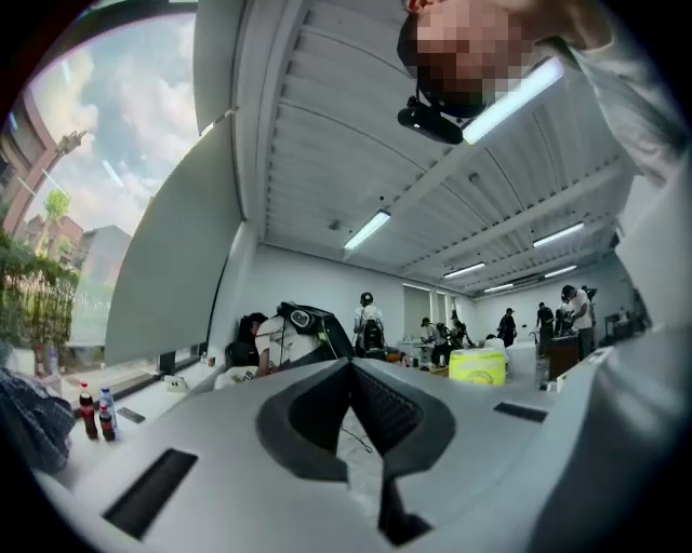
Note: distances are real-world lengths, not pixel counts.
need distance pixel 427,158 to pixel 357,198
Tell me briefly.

Straight-line distance, pixel 427,158 to pixel 357,198: 111 cm.

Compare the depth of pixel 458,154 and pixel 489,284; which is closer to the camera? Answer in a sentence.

Measured from the camera, the closer of pixel 458,154 and pixel 489,284 is pixel 458,154.

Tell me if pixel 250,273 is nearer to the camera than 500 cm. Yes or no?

Yes.

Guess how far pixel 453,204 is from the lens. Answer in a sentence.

From where the picture was taken, pixel 453,204 is about 215 cm away.

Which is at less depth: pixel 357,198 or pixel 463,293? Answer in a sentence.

In the depth comparison of pixel 357,198 and pixel 463,293, the closer one is pixel 357,198.

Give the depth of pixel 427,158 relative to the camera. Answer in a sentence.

Judging by eye, pixel 427,158 is 152 cm from the camera.

